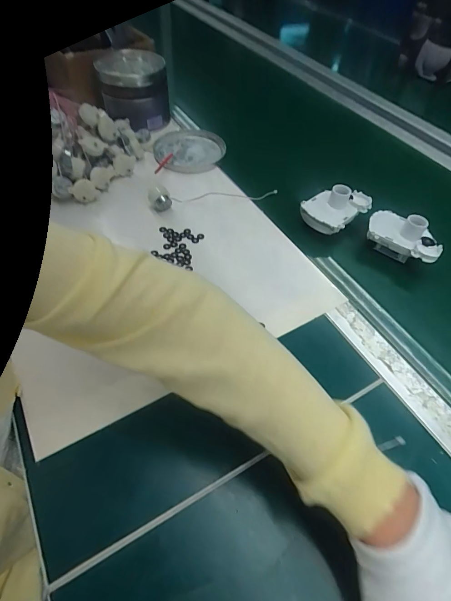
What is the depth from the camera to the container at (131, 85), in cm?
64.1
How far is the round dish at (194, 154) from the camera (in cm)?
62.5
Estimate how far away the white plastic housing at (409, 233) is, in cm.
48.4
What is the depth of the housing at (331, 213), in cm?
51.6
